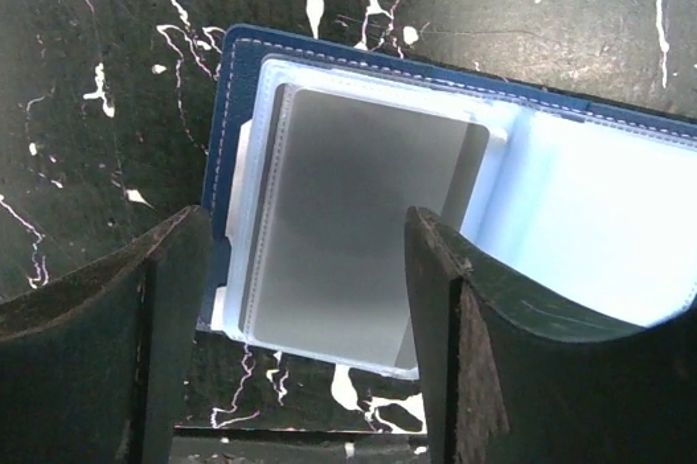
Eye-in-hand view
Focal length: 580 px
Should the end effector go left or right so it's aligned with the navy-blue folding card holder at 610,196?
Right.
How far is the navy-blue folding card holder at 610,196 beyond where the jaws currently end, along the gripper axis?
0.3 inches.
